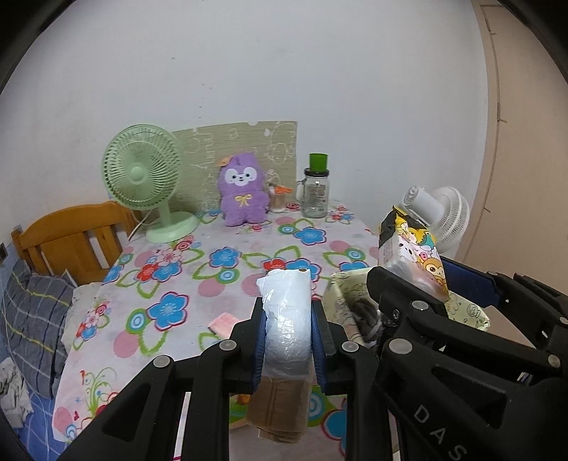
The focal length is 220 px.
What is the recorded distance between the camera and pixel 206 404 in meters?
0.045

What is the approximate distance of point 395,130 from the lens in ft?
2.173

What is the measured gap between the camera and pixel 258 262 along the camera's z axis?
45.8 centimetres

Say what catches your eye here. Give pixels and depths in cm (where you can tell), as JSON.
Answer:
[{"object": "box", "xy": [367, 316], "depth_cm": 26.5}, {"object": "green fan", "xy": [146, 177], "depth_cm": 39.6}, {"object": "bed", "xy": [43, 291]}, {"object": "purple plush", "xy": [243, 192], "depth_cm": 57.4}, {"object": "small cup", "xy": [279, 199], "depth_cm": 64.7}, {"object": "green lid", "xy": [318, 162], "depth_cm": 55.7}]

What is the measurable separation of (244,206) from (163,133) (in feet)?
0.955

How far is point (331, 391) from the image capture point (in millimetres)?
61

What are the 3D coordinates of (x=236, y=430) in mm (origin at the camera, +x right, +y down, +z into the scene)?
(-58, 211, 181)

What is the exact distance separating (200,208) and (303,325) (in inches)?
26.95

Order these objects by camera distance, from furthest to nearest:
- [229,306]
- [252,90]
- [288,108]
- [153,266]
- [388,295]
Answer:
1. [288,108]
2. [252,90]
3. [153,266]
4. [229,306]
5. [388,295]

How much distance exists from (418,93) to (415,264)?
897 mm

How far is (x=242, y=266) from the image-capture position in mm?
445

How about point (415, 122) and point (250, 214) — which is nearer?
point (250, 214)

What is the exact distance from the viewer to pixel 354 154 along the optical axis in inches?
27.37

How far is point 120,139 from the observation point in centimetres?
33.3

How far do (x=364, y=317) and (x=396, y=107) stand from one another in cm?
76.7

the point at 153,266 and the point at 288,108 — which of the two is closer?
the point at 153,266

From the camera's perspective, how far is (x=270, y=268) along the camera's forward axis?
440 millimetres

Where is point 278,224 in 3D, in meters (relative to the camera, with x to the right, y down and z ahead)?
(-0.023, -0.066, 0.605)
